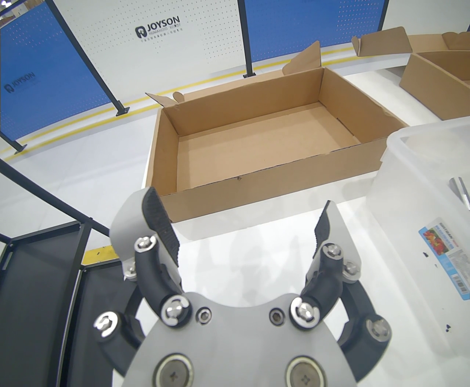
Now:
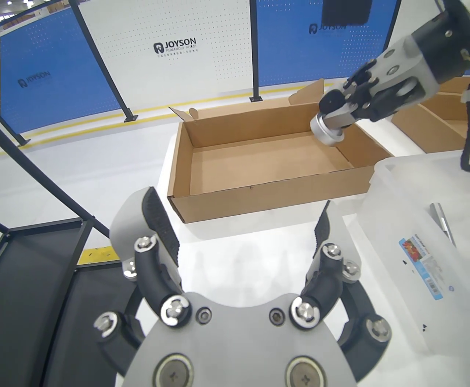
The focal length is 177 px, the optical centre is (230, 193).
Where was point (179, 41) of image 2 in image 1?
[161, 22]
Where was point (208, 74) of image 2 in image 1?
[197, 54]
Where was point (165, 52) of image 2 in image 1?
[148, 35]
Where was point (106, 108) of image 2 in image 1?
[96, 103]
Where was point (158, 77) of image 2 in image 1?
[144, 64]
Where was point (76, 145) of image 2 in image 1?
[72, 145]
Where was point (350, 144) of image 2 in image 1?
[355, 115]
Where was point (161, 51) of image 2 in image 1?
[144, 35]
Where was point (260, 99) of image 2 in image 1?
[253, 74]
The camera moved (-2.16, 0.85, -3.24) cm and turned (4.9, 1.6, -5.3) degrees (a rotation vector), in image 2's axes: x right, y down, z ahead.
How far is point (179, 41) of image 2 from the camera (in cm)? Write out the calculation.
Same point in image 1: (161, 22)
Lens distortion: too large to triangulate
Depth by eye ~ 142.5 cm
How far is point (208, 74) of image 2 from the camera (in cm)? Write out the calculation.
Same point in image 1: (197, 54)
Lens distortion: too large to triangulate
Depth by eye ~ 164.4 cm
